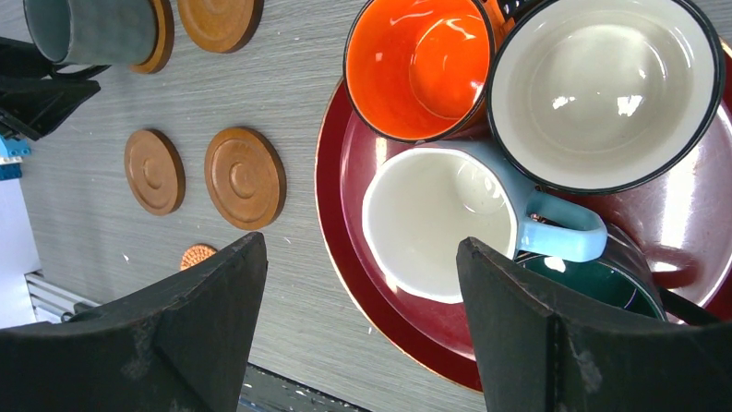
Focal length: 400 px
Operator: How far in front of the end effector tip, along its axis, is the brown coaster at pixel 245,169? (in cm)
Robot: 20.6
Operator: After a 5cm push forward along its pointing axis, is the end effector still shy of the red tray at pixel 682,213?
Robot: Yes
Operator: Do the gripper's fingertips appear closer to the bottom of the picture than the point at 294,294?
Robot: No
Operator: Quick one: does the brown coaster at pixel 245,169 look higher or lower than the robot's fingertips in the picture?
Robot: Higher
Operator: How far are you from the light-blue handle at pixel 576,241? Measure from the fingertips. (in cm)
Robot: 10.3
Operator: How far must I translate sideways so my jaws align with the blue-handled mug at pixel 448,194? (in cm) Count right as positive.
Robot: 5.6
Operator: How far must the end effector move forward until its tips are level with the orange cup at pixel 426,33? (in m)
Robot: 0.187
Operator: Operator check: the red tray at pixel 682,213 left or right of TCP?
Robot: right
